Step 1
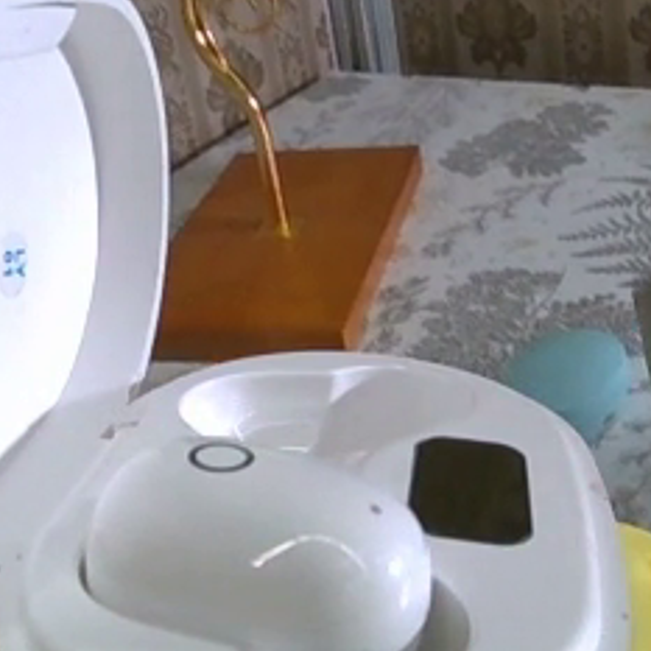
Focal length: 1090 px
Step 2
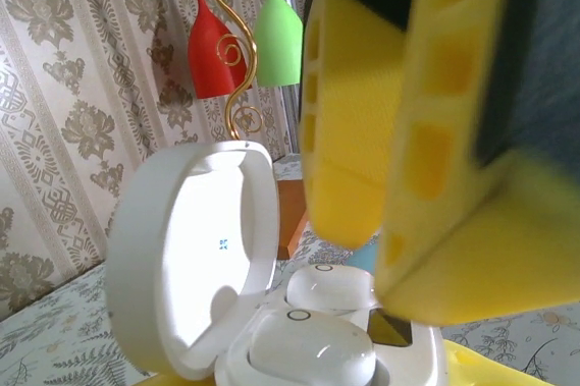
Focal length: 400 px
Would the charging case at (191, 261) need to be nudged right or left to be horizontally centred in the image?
Right.
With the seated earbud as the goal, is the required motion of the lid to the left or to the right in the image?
Right.
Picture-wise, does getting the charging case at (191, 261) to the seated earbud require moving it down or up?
Down.
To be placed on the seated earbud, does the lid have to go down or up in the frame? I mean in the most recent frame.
Down.
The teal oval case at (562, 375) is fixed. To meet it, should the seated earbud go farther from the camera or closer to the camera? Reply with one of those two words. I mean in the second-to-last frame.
Farther.
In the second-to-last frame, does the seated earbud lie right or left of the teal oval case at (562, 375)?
Left.
